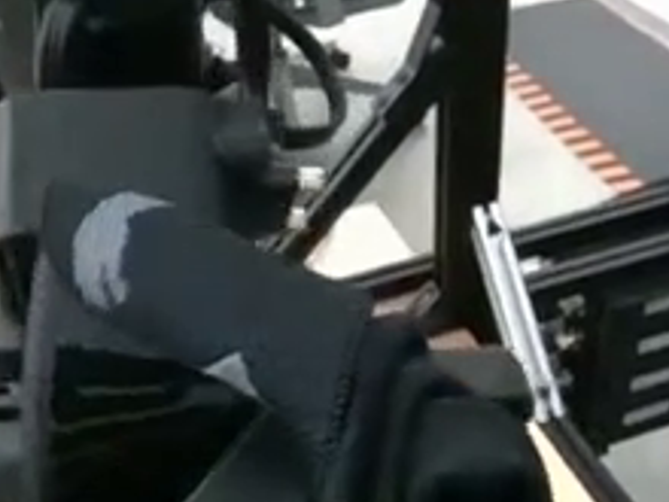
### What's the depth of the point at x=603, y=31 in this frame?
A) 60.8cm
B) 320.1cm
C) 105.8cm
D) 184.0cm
B) 320.1cm

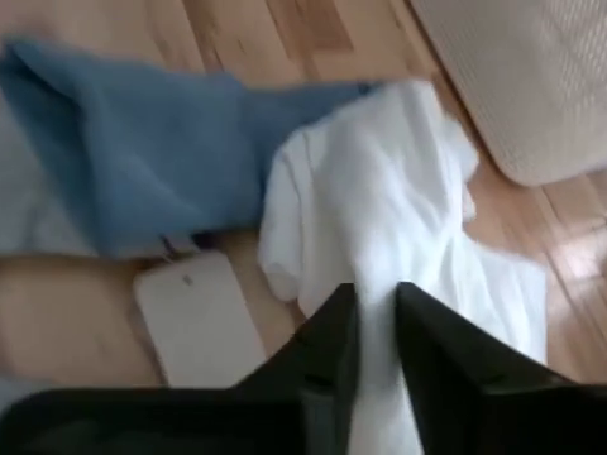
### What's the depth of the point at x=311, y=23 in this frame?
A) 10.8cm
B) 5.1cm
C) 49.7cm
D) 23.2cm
D) 23.2cm

